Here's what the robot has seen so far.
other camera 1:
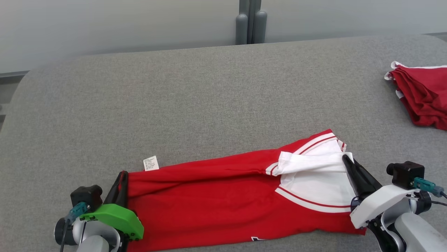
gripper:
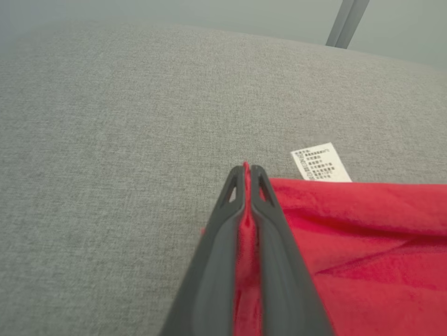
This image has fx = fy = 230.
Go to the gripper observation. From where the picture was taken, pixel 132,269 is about 119 mm away.
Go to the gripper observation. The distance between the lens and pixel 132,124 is 177 mm.
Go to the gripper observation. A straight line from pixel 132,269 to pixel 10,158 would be 116 mm long.
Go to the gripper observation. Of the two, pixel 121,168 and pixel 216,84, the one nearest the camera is pixel 121,168.
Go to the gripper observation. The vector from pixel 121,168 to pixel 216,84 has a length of 120 mm.
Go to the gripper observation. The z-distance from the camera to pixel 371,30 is 587 mm.
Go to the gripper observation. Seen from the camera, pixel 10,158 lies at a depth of 154 mm.
